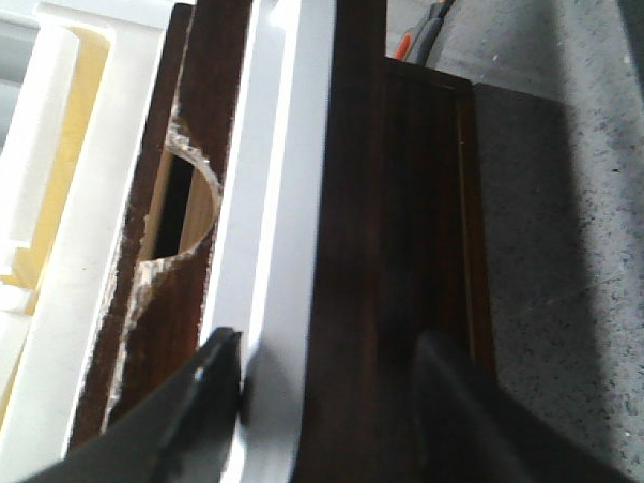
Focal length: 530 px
- the surface at (287,280) z distance from camera: 5 inches
- z offset the surface at (407,119) from the surface at (165,240): 3 inches
- the surface at (640,374) camera distance: 8 inches
- straight-line distance the surface at (165,240) to the surface at (407,119): 7 inches
- the surface at (483,315) distance from viewpoint: 12 inches
- camera depth of the surface at (371,171): 7 inches
